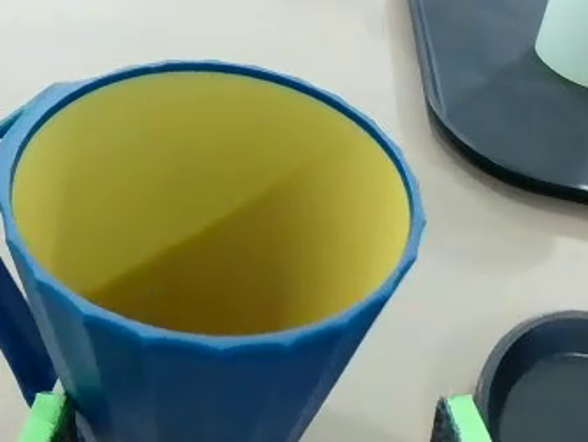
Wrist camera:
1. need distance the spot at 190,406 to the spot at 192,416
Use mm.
5 millimetres
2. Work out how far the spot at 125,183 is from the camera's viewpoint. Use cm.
15.0 centimetres
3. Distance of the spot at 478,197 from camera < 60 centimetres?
yes
